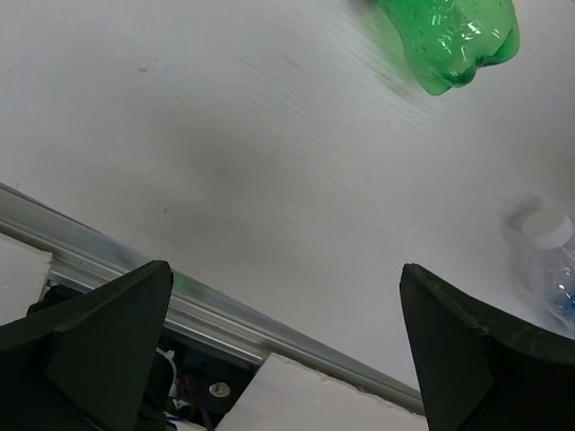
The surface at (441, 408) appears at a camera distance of 0.105 meters.
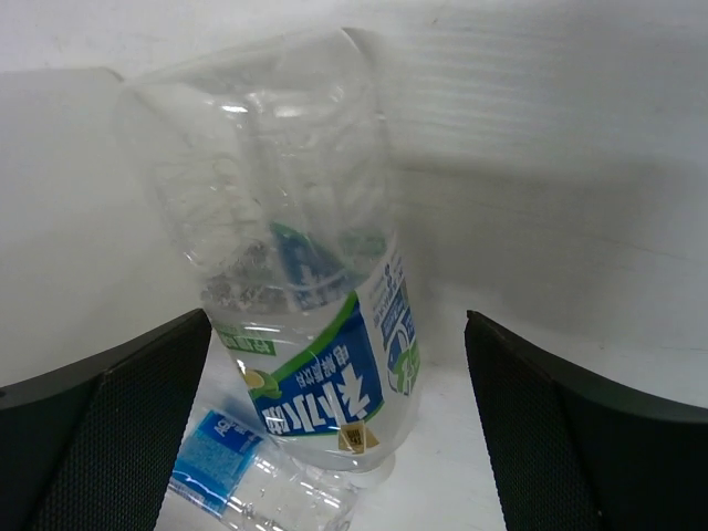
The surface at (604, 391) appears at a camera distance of 0.081 meters.
